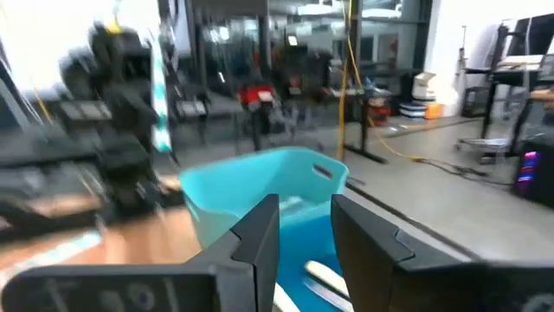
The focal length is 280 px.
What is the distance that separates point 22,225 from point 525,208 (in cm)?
292.5

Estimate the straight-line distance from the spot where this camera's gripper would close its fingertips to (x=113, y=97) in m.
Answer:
0.326

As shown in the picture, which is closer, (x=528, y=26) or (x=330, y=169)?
(x=330, y=169)

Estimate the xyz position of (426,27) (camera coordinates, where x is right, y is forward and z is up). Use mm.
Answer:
(2425, 4681, 2158)

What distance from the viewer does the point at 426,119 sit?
4.861m

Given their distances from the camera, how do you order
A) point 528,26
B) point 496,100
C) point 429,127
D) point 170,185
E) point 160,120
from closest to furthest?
1. point 160,120
2. point 170,185
3. point 528,26
4. point 496,100
5. point 429,127

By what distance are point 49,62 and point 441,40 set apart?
528.7 centimetres

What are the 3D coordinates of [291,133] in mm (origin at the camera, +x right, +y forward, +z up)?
(118, 3683, 283)

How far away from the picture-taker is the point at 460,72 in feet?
15.530

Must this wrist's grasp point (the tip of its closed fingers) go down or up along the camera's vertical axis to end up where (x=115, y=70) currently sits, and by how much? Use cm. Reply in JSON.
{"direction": "up", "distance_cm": 13.3}

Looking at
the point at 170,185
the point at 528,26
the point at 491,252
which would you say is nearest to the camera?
the point at 170,185

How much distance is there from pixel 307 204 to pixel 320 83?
197.5cm

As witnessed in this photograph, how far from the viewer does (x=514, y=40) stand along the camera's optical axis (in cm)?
333.5

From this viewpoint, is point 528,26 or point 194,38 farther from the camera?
point 528,26

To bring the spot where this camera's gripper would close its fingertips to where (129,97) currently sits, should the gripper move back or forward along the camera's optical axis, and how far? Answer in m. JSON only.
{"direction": "forward", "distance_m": 0.229}

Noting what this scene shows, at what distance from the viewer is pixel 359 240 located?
0.076 m

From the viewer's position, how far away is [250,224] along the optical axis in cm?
7.6

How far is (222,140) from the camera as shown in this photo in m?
3.634

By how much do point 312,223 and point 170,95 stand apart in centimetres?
27.6

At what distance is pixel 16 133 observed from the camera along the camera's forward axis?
994 mm

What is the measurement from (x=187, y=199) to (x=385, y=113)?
4.191 metres

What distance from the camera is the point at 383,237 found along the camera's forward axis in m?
0.070

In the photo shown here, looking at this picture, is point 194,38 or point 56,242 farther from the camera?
point 194,38

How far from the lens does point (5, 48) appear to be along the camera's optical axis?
2.315 meters

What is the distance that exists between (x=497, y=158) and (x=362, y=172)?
150.1 cm

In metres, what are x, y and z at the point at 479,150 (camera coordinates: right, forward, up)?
(2.289, 3.232, 0.060)

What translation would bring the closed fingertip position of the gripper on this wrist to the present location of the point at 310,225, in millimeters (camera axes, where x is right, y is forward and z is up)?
(32, 320, -89)
